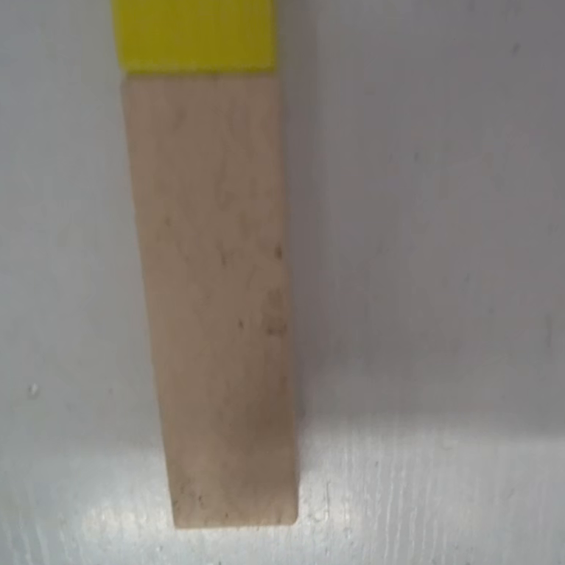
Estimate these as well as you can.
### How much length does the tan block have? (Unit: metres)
0.088 metres.

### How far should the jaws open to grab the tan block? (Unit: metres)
0.029 metres.

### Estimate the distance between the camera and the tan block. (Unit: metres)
0.101 metres.

